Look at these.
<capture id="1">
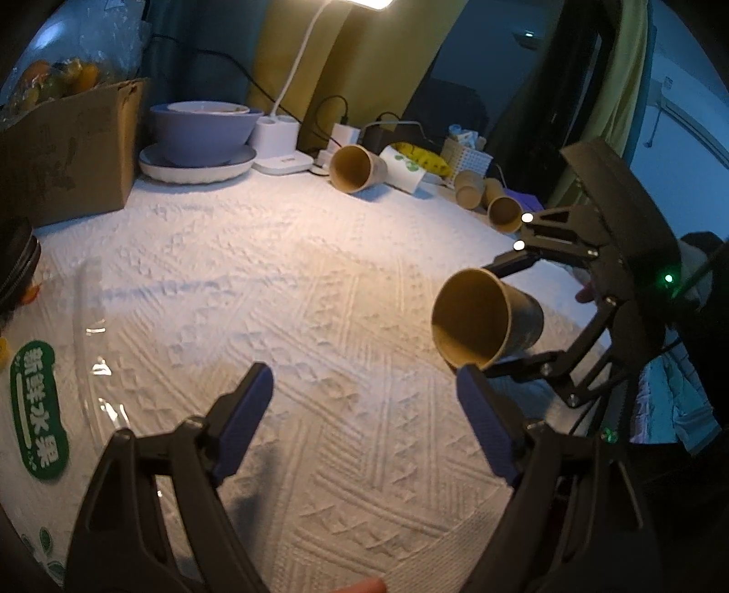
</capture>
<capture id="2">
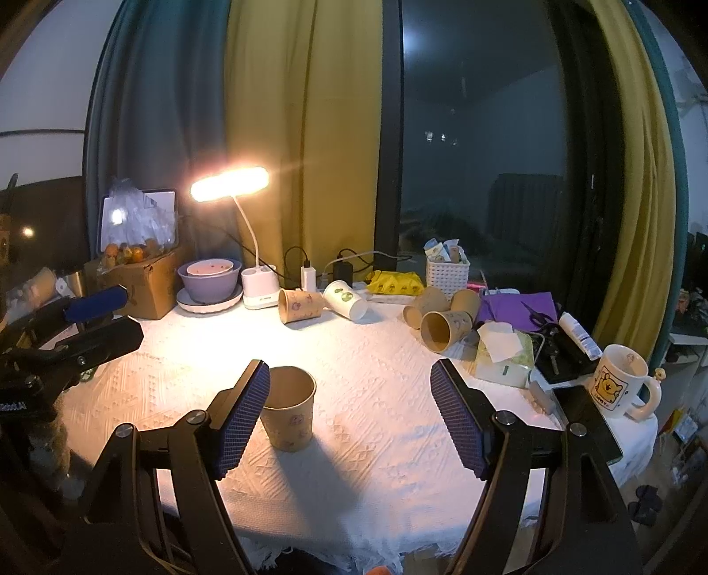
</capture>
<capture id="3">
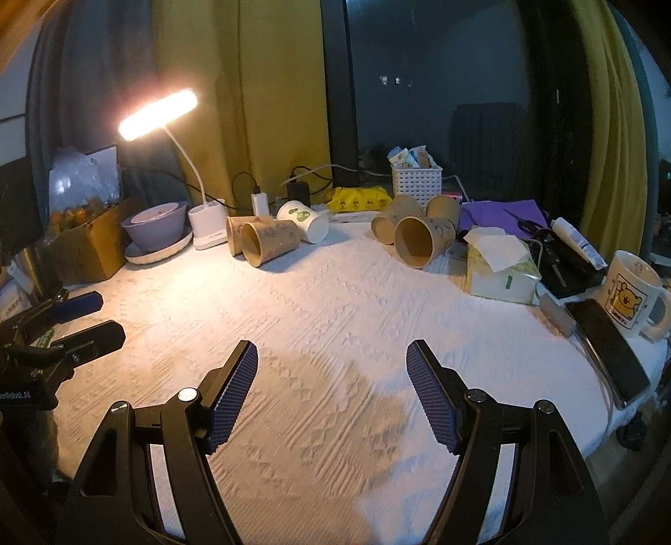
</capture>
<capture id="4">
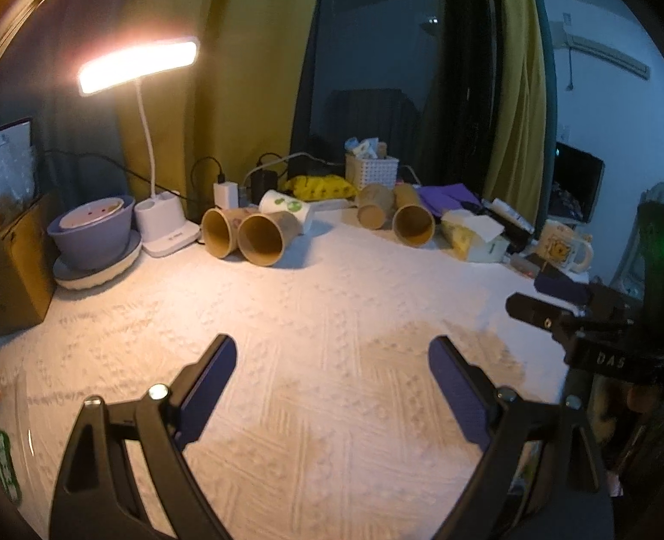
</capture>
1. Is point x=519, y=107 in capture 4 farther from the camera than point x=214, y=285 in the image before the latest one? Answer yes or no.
Yes.
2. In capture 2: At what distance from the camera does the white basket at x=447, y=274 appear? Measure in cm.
60.1 centimetres.
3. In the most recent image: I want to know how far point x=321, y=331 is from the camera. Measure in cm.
26.0 centimetres.
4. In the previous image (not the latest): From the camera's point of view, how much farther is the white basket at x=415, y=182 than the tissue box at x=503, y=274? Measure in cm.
22.1 centimetres.
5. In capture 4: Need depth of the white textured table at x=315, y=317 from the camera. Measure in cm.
27.7 centimetres.
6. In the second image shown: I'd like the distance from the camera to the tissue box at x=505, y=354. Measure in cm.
35.0 centimetres.
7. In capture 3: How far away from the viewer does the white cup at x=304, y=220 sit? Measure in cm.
44.1 centimetres.
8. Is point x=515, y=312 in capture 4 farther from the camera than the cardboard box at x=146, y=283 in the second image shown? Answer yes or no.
No.
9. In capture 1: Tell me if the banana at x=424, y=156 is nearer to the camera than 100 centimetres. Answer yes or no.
Yes.
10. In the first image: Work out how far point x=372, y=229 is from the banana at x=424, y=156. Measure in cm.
33.6 centimetres.
